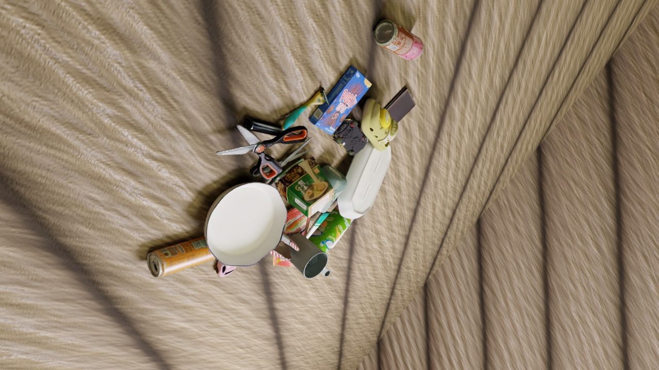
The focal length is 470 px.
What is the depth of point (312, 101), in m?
1.006
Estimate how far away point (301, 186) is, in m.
1.097
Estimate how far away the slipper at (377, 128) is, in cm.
121.7
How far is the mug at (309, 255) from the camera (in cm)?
129.9
